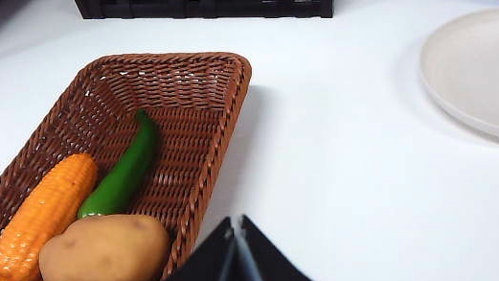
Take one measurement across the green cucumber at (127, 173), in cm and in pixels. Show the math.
Actual size ~ 3.1 cm
Edge pixels: (114, 165), (144, 183)
Size in pixels = sqrt((144 - 114)**2 + (183 - 165)**2) = 35 px
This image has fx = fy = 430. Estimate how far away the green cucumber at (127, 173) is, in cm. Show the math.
Depth = focal length * actual size / size in pixels = 430 * 3.1 / 35 = 38.1 cm
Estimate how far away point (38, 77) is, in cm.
60.2
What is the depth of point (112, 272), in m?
0.29
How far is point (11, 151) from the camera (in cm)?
50.1
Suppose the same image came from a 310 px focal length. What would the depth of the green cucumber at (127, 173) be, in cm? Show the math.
Depth = focal length * actual size / size in pixels = 310 * 3.1 / 35 = 27.5 cm
